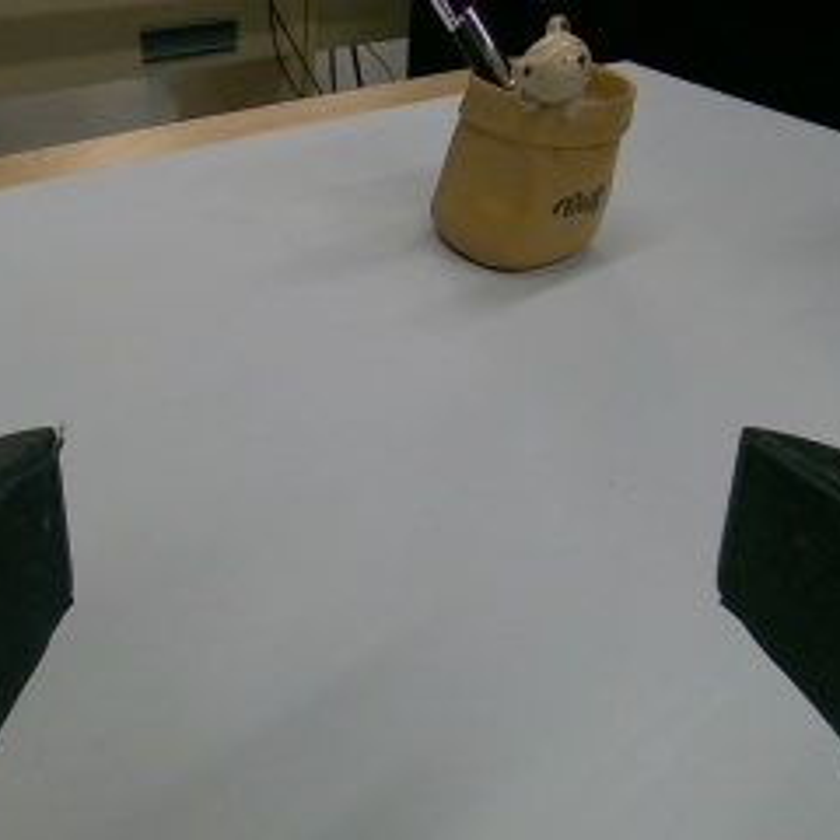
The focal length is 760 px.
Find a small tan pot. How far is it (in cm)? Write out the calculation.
Location: (523, 187)
Edge pixels: (454, 139), (611, 186)
Apparent size = sqrt((611 - 454)^2 + (186 - 139)^2) = 164 px
Physical size ≈ 7.6 cm
Distance = focal length * physical size / apparent size = 760 * 7.6 / 164 = 35.2 cm
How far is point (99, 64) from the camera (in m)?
1.450
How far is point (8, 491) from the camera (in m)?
0.081
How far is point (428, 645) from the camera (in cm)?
20.3
